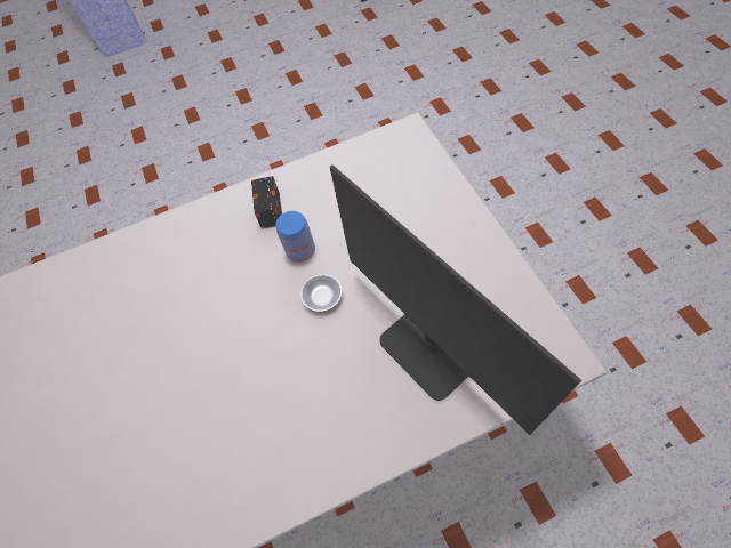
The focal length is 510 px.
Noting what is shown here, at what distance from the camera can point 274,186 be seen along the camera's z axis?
1.436 metres

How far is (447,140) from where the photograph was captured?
2443 mm

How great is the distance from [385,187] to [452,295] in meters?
0.671

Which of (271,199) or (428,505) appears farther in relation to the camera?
(428,505)

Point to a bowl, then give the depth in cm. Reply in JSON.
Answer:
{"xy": [321, 292], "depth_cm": 134.0}

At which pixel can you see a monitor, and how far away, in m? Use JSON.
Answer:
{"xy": [447, 319], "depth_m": 1.004}

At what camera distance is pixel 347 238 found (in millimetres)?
1188

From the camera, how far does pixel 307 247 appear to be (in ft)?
4.432

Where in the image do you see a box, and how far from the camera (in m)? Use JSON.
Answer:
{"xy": [266, 201], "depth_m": 1.410}

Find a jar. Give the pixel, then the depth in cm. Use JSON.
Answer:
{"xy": [295, 236], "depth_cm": 129.0}

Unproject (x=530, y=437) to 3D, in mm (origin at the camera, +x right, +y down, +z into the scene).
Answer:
(571, 567, 1749)

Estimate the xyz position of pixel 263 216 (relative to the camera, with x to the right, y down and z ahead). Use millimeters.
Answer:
(-286, -161, 1413)

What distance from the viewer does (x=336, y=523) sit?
5.479 ft

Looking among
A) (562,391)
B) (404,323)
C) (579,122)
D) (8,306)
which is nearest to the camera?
(562,391)

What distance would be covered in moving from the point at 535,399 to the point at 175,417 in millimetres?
829

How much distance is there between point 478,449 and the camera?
5.727 feet

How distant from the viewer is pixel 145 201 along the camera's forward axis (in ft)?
7.933

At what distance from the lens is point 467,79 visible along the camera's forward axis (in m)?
2.638

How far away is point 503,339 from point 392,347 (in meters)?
0.429

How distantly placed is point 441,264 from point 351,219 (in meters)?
0.294

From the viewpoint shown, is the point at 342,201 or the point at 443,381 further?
the point at 443,381
